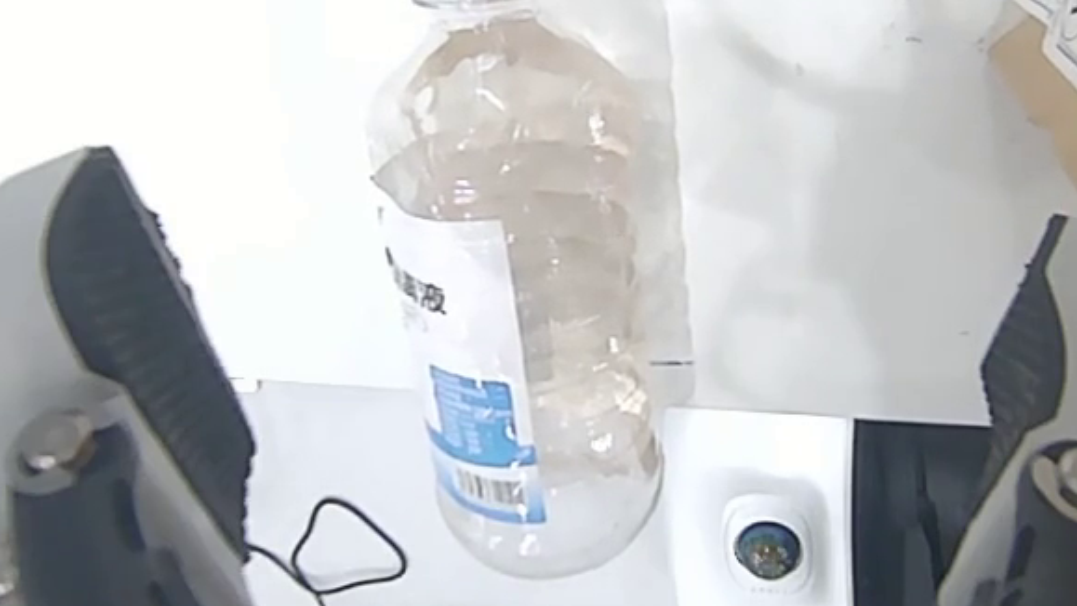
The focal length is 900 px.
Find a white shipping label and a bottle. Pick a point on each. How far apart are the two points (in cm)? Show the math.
White shipping label: pixel (452, 277), depth ≈ 20.8 cm
Bottle: pixel (503, 134), depth ≈ 21.7 cm
Offset in the image plane ≈ 3.5 cm
Depth offset = 21.7 - 20.8 = 0.9 cm
Total distance = √(offset in the image plane² + depth offset²) = √(3.5² + 0.9²) = 3.6 cm
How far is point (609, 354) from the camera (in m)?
0.239
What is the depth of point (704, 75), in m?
0.242
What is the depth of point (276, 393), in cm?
113.9
